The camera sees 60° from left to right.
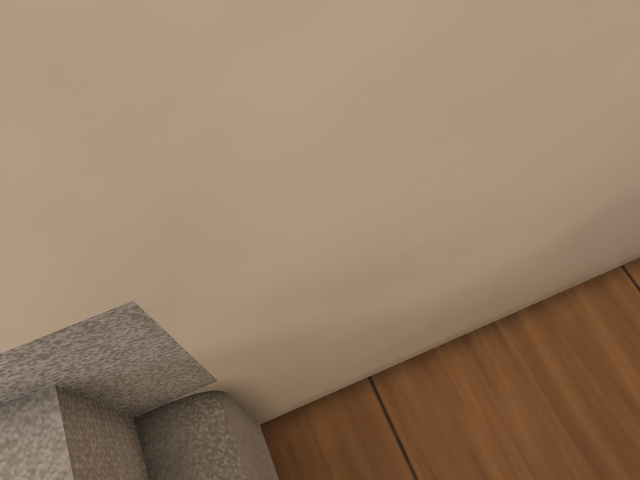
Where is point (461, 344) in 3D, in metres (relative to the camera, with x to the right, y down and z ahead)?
(0.252, 0.186, 0.982)

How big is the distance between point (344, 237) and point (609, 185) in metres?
0.337

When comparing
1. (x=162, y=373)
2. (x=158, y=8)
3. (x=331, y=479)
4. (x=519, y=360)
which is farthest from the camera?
(x=519, y=360)

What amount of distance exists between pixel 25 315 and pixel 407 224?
0.290 meters

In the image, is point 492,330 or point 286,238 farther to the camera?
point 492,330

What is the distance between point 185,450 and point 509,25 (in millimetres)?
519

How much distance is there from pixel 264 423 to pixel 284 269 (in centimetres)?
58.1

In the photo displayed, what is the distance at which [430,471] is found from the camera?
89.4cm

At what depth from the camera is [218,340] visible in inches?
20.35

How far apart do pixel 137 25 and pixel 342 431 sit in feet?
2.739

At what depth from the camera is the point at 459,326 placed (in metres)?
0.911

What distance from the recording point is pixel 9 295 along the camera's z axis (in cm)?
31.8

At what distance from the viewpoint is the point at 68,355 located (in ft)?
1.365

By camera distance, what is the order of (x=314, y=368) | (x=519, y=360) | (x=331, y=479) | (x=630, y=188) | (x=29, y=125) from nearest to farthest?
(x=29, y=125) < (x=630, y=188) < (x=314, y=368) < (x=331, y=479) < (x=519, y=360)

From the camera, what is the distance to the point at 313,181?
34.6 centimetres

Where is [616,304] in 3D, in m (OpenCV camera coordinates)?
(0.538, 0.117, 0.999)

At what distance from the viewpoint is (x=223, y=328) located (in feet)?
1.628

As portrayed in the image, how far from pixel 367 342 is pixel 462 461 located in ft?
1.026

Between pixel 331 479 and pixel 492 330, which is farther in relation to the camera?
pixel 492 330

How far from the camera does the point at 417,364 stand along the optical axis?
3.184 ft

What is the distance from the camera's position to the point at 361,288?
554 millimetres

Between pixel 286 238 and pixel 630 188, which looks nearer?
pixel 286 238

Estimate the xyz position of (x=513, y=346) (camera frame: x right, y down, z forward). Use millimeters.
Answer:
(343, 189, 976)
